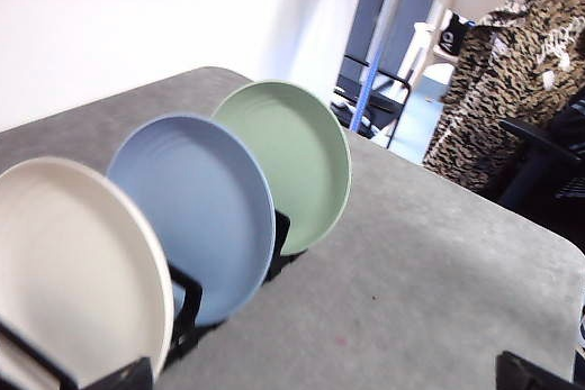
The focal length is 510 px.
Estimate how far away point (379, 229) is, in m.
0.747
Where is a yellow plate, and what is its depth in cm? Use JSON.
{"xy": [64, 269], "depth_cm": 42.2}
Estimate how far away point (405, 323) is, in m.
0.616
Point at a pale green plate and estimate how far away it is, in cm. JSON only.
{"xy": [289, 155], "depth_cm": 60.1}
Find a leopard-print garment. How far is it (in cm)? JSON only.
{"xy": [509, 76], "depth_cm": 147.1}
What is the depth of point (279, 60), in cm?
124.2
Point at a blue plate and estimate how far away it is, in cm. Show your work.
Location: (195, 212)
Edges: (154, 120), (253, 294)
Span in the image = √((253 − 154)² + (294 − 120)²) = 200 px
Actual span ≈ 19.7 cm
Distance from the camera = focal length × actual span ÷ span in the image = 510 × 19.7 ÷ 200 = 50.2 cm
